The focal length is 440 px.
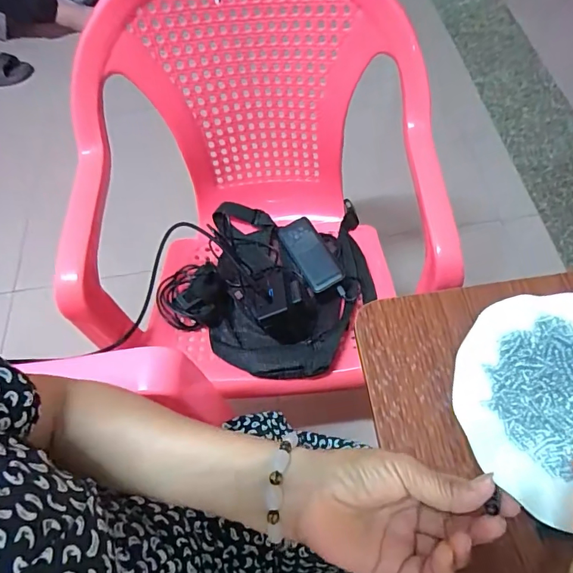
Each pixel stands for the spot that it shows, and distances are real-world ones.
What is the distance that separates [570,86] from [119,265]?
222.0cm

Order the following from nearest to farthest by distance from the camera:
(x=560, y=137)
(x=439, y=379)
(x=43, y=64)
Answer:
1. (x=439, y=379)
2. (x=560, y=137)
3. (x=43, y=64)

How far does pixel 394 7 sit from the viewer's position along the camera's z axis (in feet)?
1.68

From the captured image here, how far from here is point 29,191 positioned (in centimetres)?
162.9

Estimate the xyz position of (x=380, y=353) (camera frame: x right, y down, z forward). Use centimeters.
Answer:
(8.7, 6.1, 39.9)

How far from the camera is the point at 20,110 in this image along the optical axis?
4.878 ft

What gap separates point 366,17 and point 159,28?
25.1 centimetres

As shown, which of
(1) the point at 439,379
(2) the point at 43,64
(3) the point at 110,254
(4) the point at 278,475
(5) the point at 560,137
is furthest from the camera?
(2) the point at 43,64

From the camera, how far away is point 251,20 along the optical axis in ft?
1.86

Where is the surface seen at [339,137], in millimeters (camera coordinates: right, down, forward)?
(82, -222, 658)

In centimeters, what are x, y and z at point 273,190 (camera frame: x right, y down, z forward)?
(-1.9, -15.9, 73.3)

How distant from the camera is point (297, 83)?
60.9 cm

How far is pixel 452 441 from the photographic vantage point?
0.35 m

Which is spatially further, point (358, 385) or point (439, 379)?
point (358, 385)

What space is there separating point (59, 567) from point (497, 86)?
4.799 ft

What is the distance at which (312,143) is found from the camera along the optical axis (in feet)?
2.20

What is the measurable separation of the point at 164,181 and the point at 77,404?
0.45 meters

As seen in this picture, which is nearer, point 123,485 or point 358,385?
point 123,485

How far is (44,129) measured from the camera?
1.52 meters

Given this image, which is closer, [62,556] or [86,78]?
[62,556]

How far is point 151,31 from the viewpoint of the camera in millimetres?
549

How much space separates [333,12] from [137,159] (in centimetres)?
35.1

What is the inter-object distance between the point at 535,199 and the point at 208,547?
3.507 ft
